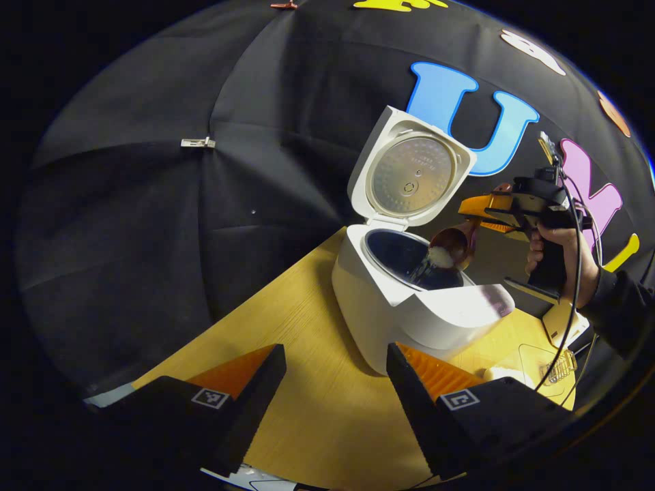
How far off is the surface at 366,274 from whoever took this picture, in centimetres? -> 30.2 cm.
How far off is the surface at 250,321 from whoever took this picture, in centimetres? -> 31.5 cm.
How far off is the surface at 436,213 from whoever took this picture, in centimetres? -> 47.0 cm.
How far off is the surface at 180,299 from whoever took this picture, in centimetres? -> 61.2 cm.
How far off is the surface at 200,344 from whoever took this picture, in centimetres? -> 24.7 cm.
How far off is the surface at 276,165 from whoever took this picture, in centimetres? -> 61.7 cm.
